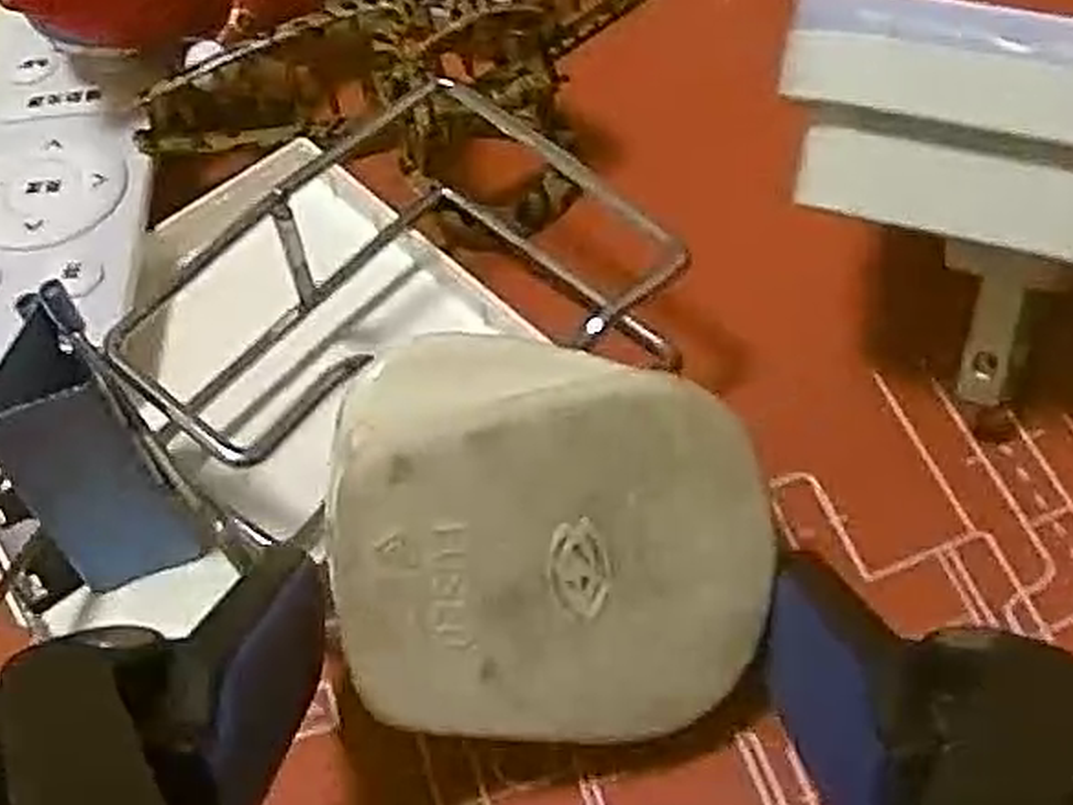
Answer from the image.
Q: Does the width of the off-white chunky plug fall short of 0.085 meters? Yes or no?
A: yes
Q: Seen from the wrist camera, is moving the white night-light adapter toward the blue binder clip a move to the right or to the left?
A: left
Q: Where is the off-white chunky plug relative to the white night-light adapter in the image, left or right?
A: left
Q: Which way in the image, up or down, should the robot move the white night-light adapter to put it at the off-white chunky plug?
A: down
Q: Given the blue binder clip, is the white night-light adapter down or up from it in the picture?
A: up
